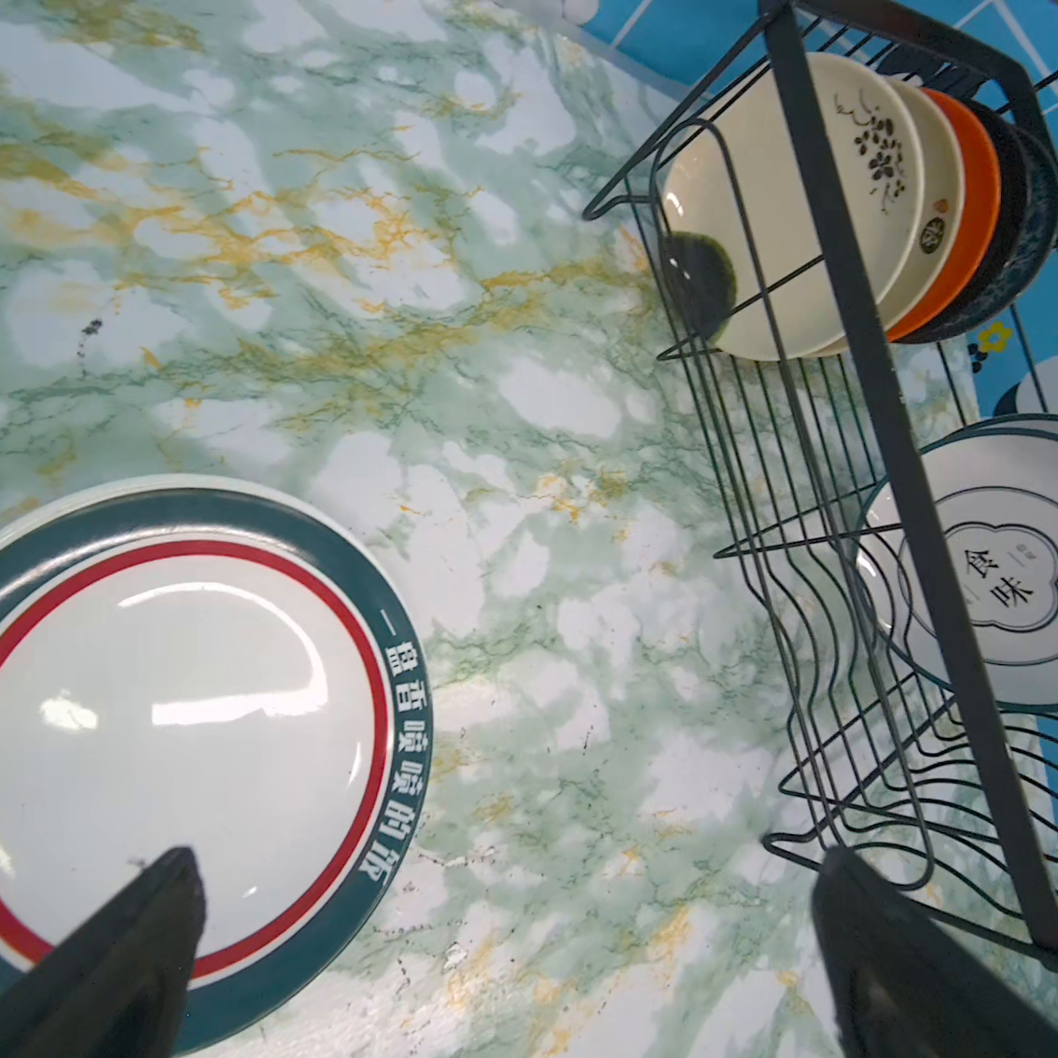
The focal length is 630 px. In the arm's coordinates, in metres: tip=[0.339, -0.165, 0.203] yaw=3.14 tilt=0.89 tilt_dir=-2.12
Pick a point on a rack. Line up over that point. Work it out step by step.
Rack: pixel (1016, 826)
Where the gripper would land: (244, 771)
Gap right in the image ≈ 0.272 m
Gap up in the image ≈ -0.024 m
Image right, in the arm's axes = (cos(yaw), sin(yaw)) = (cos(3.14), sin(3.14)) = (-1.000, 0.002)
Image up, in the arm's axes = (-sin(yaw), cos(yaw)) = (-0.002, -1.000)
Move = gap right × image right + gap up × image up = 0.272 × (-1.000, 0.002) + (-0.024) × (-0.002, -1.000) = (-0.272, 0.025) m
Goal = tip + move = (0.339, -0.165) + (-0.272, 0.025) = (0.067, -0.140) m
Length of the move = √((-0.272)² + 0.025²) = 0.273 m
Lined up before moving (within 0.02 m)? 0.273 ≥ 0.02, so no
